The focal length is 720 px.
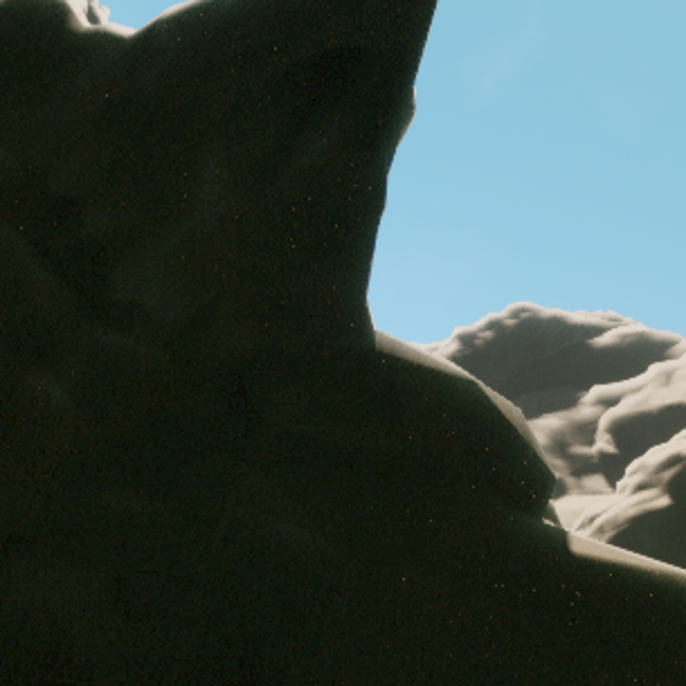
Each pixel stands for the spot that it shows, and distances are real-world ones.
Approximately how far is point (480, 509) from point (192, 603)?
5.64 ft

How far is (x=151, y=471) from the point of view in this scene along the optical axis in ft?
13.2

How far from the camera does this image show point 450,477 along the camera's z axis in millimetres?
4432

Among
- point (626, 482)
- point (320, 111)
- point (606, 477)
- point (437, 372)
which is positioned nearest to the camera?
point (320, 111)

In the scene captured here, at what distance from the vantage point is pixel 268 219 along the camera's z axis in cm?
474

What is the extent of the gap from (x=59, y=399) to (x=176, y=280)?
1.46 m

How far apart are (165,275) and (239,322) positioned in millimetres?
677

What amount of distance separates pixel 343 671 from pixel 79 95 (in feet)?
14.2

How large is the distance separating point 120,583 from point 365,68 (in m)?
3.37

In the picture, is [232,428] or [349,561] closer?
[349,561]

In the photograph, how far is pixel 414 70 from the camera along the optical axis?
4.81 m

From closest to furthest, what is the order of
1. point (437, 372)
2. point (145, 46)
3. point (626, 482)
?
1. point (437, 372)
2. point (145, 46)
3. point (626, 482)

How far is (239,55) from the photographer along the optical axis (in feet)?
15.8

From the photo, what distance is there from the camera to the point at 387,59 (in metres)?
4.62

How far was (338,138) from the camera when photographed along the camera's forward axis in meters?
4.58

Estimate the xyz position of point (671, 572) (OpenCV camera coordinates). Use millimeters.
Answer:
(1586, 1131, 3645)

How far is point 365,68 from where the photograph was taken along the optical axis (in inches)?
181

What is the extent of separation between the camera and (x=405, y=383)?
4.71 meters

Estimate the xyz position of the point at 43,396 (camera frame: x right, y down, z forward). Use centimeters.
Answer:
(-162, 29, 373)

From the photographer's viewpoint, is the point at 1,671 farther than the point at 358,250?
No

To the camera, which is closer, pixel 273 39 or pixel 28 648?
pixel 28 648

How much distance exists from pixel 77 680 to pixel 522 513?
2.52 meters

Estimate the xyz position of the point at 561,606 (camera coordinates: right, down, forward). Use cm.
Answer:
(104, 128, 355)
